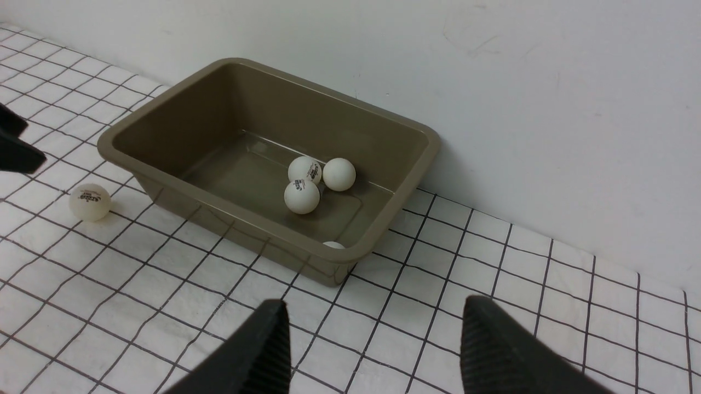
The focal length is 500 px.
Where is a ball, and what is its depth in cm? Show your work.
Location: (88, 200)
Opposite edges: (90, 184), (90, 221)
Size in the image = 221 - 184 = 37 px
Actual size ≈ 3.9 cm
Distance from the camera = focal length · actual size / size in the image = 500 · 3.9 / 37 = 52.7 cm
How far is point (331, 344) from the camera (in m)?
0.46
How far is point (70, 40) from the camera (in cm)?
76.3
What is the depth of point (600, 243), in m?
0.55
